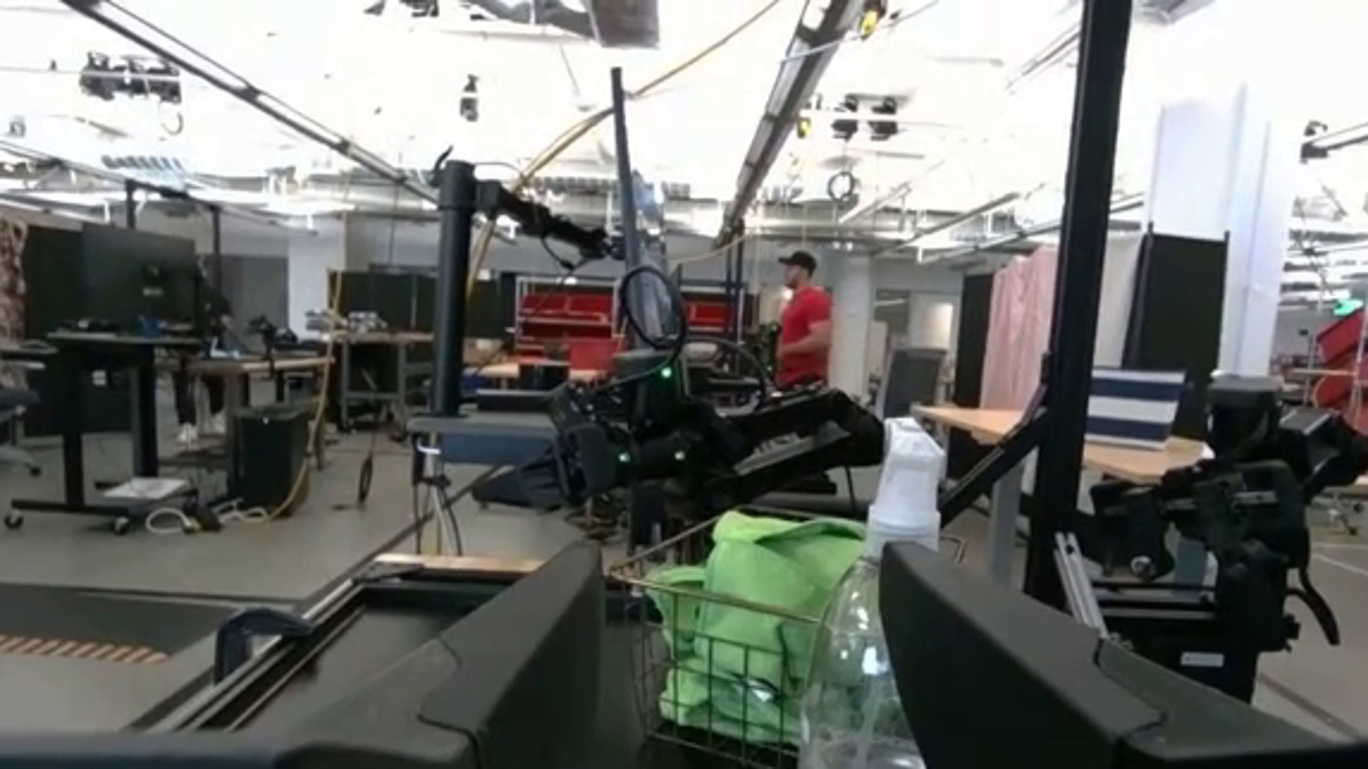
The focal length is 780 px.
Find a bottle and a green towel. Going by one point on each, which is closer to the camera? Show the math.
Bottle: at (863, 755), depth ≈ 33.9 cm
Green towel: at (741, 648), depth ≈ 52.7 cm
Comparison: 33.9 < 52.7
Closer: bottle
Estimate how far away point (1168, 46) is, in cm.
387.5
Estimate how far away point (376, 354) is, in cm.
605.5
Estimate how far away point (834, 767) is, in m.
0.346
